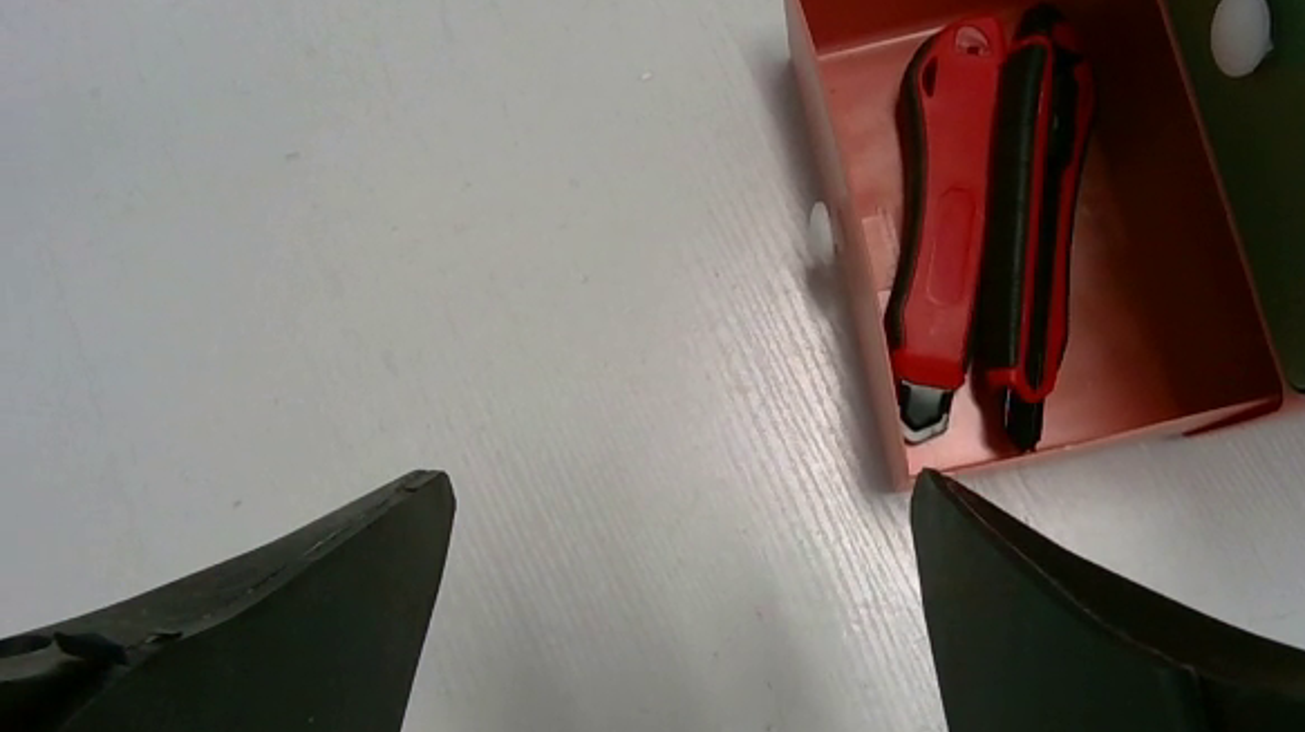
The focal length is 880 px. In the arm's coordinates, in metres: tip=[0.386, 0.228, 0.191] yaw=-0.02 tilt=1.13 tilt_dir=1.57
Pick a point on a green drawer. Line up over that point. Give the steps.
Green drawer: at (1288, 142)
Going straight down, the gripper lands at: (726, 560)
Gap right in the picture ≈ 0.147 m
Gap up in the picture ≈ 0.096 m
Picture right, in the arm's axes = (cos(yaw), sin(yaw)) = (cos(-0.02), sin(-0.02)) = (1.000, -0.020)
Picture up, in the arm's axes = (-sin(yaw), cos(yaw)) = (0.020, 1.000)
Move = gap right × picture right + gap up × picture up = 0.147 × (1.000, -0.020) + 0.096 × (0.020, 1.000) = (0.149, 0.093) m
Target = tip + move = (0.386, 0.228) + (0.149, 0.093) = (0.535, 0.321) m
Length of the move = √(0.149² + 0.093²) = 0.176 m
Lined up before the move (within 0.02 m)? 0.176 ≥ 0.02, so no
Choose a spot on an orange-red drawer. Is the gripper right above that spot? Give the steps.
Orange-red drawer: at (840, 50)
Going straight down, the gripper lands at: (726, 560)
Gap right in the picture ≈ 0.046 m
Gap up in the picture ≈ 0.201 m
Picture right, in the arm's axes = (cos(yaw), sin(yaw)) = (cos(-0.02), sin(-0.02)) = (1.000, -0.020)
Picture up, in the arm's axes = (-sin(yaw), cos(yaw)) = (0.020, 1.000)
Move = gap right × picture right + gap up × picture up = 0.046 × (1.000, -0.020) + 0.201 × (0.020, 1.000) = (0.050, 0.200) m
Target = tip + move = (0.386, 0.228) + (0.050, 0.200) = (0.436, 0.428) m
Length of the move = √(0.050² + 0.200²) = 0.206 m
Lined up (within 0.02 m)? 0.206 ≥ 0.02, so no
